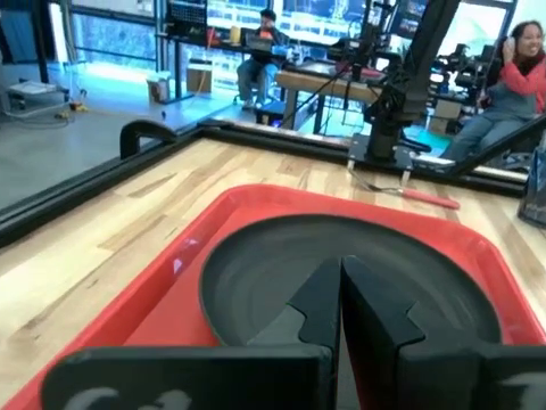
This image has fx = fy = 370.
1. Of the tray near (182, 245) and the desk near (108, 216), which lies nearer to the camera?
tray
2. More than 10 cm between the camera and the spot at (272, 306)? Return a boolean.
True
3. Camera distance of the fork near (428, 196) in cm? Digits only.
60.0
